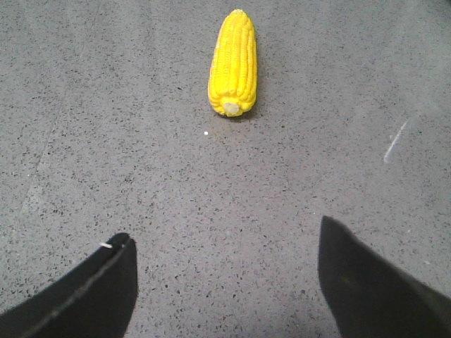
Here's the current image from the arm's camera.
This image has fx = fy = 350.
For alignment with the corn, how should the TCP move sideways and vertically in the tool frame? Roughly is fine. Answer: Right by 0 centimeters, then up by 2 centimeters.
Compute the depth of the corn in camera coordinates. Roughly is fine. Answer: About 34 centimeters.
